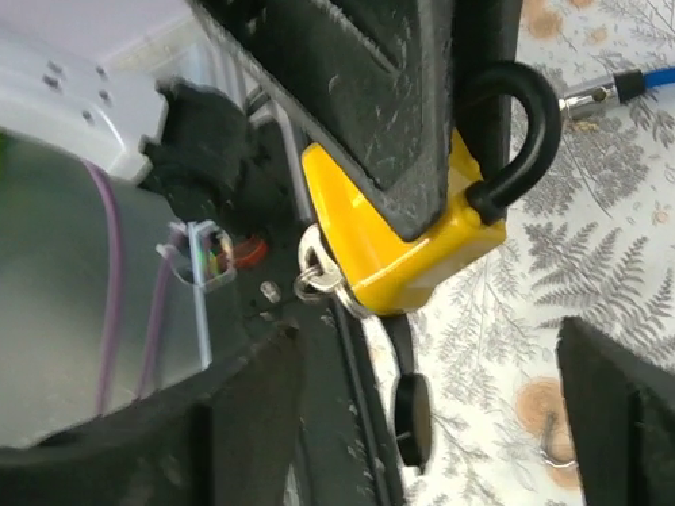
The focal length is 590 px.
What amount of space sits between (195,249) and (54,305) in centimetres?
17.9

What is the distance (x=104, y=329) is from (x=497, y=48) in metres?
0.548

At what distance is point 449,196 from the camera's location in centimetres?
12.8

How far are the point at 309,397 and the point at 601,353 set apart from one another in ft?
1.266

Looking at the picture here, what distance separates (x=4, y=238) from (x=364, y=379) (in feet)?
1.653

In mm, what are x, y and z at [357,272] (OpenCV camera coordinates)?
(5, 5, 140)

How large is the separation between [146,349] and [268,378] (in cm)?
48.6

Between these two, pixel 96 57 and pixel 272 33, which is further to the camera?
pixel 96 57

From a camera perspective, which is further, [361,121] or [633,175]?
[633,175]

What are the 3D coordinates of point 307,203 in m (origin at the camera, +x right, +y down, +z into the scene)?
(-0.024, -0.044, 0.540)

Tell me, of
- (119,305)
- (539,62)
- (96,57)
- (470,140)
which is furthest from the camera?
(96,57)

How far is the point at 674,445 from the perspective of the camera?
0.070m

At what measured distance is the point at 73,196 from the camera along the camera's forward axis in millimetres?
711

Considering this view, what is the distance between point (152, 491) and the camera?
73mm

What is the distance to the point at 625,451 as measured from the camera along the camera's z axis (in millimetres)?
90

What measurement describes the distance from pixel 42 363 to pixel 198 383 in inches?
23.56

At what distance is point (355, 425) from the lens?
1.463 ft

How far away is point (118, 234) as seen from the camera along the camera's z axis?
0.652 meters

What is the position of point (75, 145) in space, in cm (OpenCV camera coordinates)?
(-17.1, -7.1, 42.0)

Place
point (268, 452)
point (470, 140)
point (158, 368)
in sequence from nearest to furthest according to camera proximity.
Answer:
point (268, 452) < point (470, 140) < point (158, 368)

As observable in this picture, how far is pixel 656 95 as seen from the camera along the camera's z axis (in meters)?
0.421

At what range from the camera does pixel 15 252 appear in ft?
2.366

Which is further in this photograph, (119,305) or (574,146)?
(119,305)
